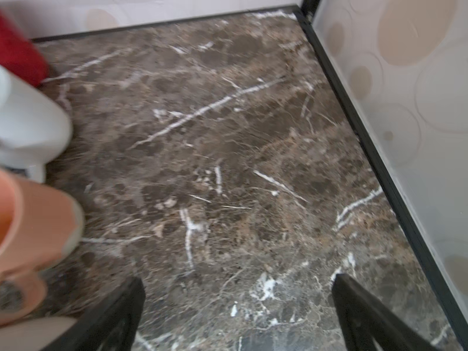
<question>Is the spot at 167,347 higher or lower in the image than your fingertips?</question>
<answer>Lower.</answer>
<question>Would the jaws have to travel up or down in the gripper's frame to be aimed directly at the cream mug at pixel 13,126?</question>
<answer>Up.</answer>
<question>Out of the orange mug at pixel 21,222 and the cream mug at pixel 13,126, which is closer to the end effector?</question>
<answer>The orange mug.</answer>
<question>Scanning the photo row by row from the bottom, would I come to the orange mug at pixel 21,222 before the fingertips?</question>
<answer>No.</answer>
